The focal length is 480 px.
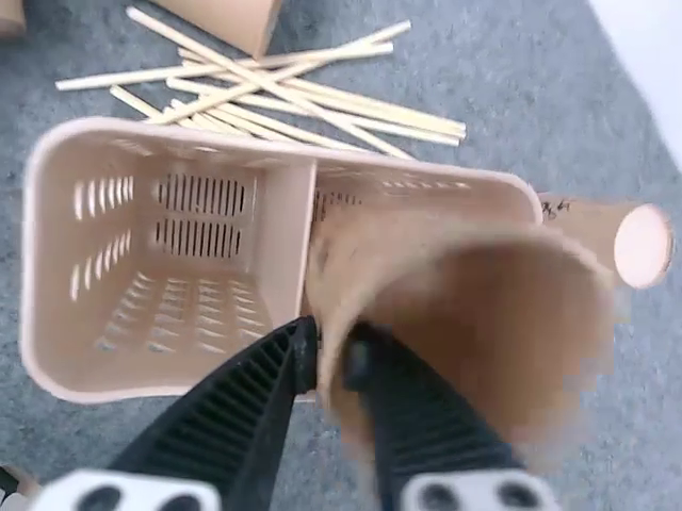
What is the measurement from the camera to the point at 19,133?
261 mm

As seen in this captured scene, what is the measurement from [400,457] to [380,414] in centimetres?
1.2

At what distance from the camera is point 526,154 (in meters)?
0.38

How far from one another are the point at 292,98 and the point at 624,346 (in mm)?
357

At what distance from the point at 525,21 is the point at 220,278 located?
0.31 metres

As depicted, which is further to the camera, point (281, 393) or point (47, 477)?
point (47, 477)

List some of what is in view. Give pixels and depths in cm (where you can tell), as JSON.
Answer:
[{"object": "basket", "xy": [171, 212], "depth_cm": 28.7}, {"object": "paper cup", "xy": [469, 320]}]

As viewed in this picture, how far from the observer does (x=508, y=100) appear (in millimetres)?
376

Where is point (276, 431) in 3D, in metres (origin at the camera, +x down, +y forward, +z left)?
(0.038, 0.102, 0.012)

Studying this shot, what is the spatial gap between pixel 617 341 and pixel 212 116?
38.3 centimetres

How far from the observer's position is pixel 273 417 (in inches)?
3.90

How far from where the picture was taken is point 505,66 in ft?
1.23

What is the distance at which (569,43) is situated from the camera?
15.60 inches

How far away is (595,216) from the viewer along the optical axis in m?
0.30

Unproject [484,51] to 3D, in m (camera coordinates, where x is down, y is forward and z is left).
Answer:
(-0.150, 0.366, -0.112)

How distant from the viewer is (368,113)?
0.33 meters

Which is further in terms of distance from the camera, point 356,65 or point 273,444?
point 356,65

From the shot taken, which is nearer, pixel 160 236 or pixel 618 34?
pixel 160 236
